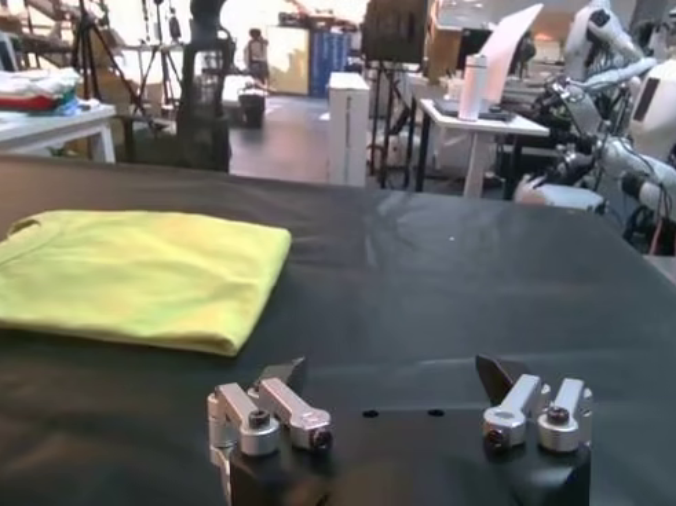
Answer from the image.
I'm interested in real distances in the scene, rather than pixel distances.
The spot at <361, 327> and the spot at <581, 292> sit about 25 centimeters from each other.
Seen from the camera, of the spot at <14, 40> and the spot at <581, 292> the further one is the spot at <14, 40>.
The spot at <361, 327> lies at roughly 39 centimeters from the camera.
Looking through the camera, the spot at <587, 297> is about 45 centimeters away.
